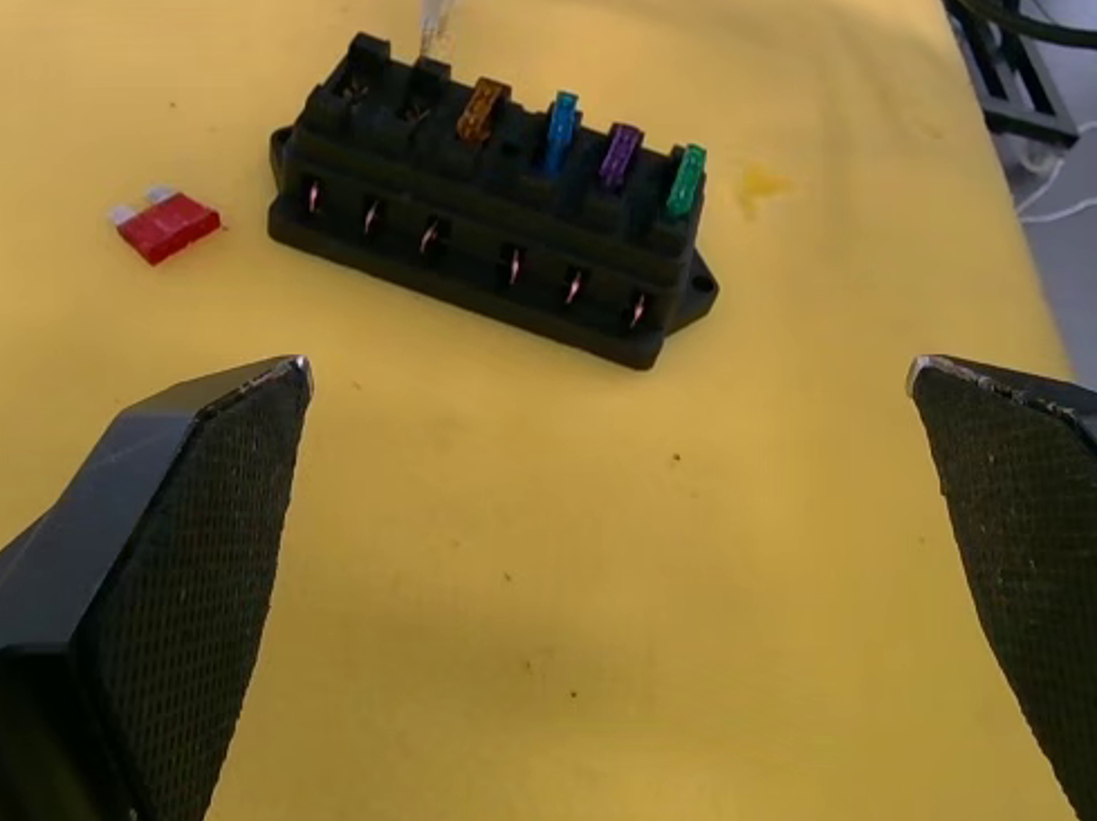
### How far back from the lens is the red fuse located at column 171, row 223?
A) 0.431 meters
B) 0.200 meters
B) 0.200 meters

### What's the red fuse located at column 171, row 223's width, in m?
0.018 meters.

